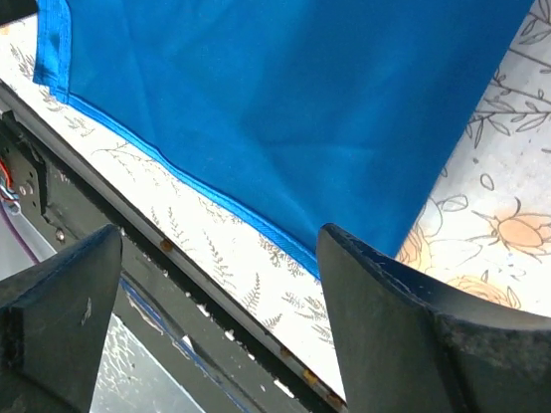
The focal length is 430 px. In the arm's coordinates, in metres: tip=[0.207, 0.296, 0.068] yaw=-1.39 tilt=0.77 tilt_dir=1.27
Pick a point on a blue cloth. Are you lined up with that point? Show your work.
Blue cloth: at (282, 59)
Where the gripper would land if lowered straight down: (311, 165)
Error right in the image ≈ -0.018 m
Error up in the image ≈ 0.044 m
Image right, in the arm's axes = (cos(yaw), sin(yaw)) = (cos(-1.39), sin(-1.39)) = (0.180, -0.984)
Image up, in the arm's axes = (-sin(yaw), cos(yaw)) = (0.984, 0.180)
Move = error right × image right + error up × image up = -0.018 × (0.180, -0.984) + 0.044 × (0.984, 0.180) = (0.040, 0.026) m
Target = tip + move = (0.207, 0.296) + (0.040, 0.026) = (0.247, 0.322) m
Distance to move = √(0.040² + 0.026²) = 0.048 m
Lined up (within 0.02 m)? 0.048 ≥ 0.02, so no
